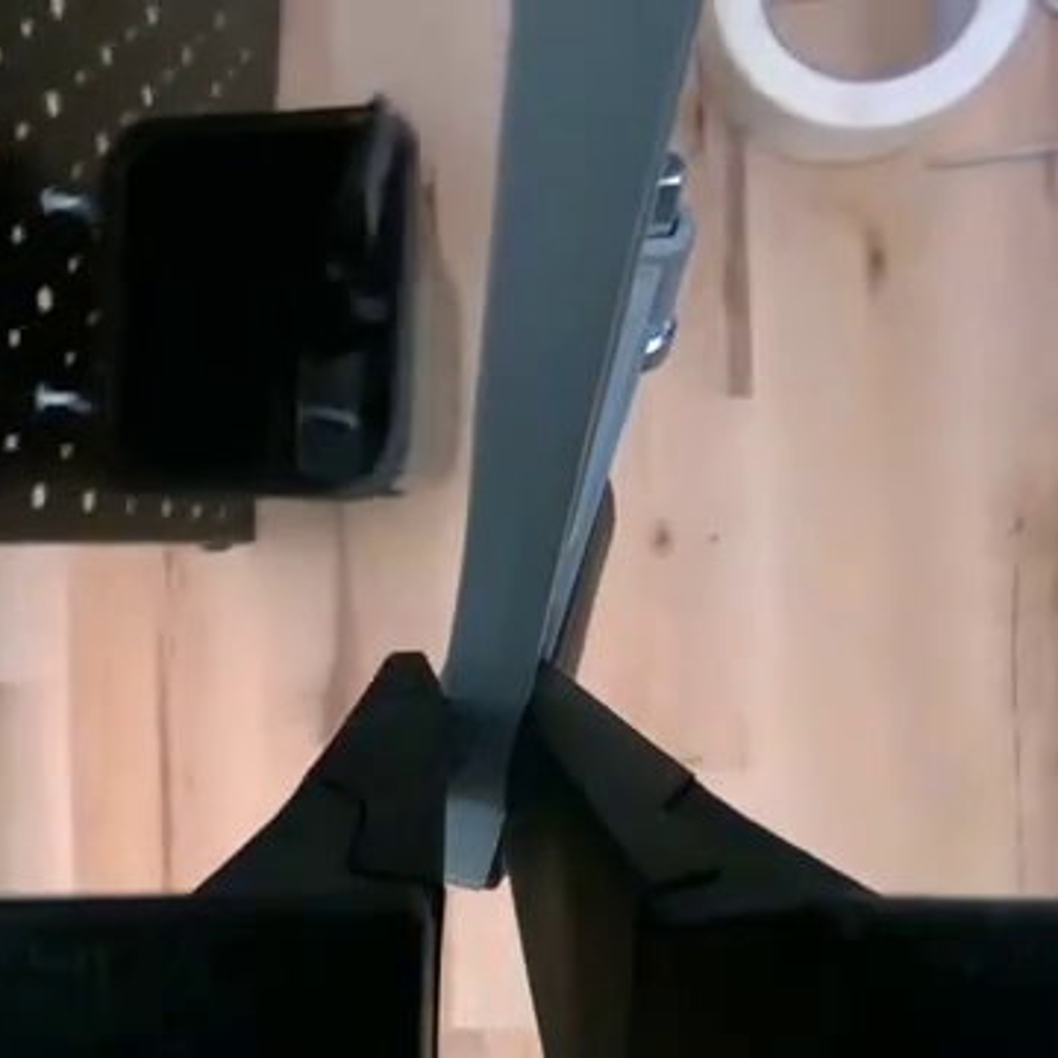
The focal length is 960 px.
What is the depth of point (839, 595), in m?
0.391
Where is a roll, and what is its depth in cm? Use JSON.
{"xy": [824, 119], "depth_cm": 36.0}
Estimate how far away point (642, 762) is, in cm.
7.7
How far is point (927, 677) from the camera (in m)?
0.385
